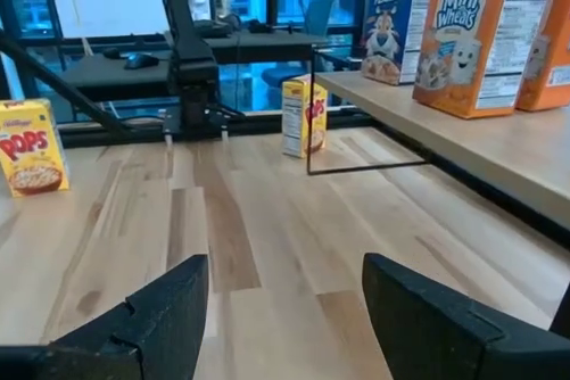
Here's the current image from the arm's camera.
Question: I want to touch the blue cereal box at x=398, y=57. How should I move, in my own frame?
Answer: Right by 14.1 centimetres / up by 6.7 centimetres / forward by 32.3 centimetres

Question: In the wrist camera image, what side-to-side and up-down translation aligns the tool tip with the orange box at x=537, y=97?
Answer: Right by 21.0 centimetres / up by 3.5 centimetres

Question: What's the depth to the orange box at x=537, y=97?
Answer: 28.6 centimetres

